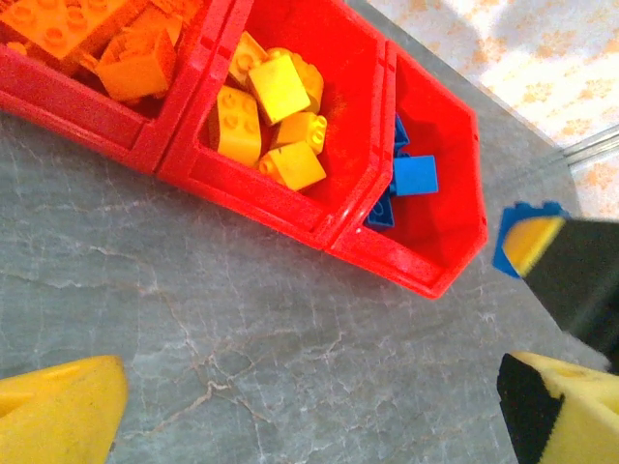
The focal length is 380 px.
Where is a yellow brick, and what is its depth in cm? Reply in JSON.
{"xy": [291, 164], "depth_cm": 26.5}
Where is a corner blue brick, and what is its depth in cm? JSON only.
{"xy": [416, 178], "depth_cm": 32.5}
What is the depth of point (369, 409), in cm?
28.1
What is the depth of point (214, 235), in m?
0.254
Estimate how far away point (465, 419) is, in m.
0.338
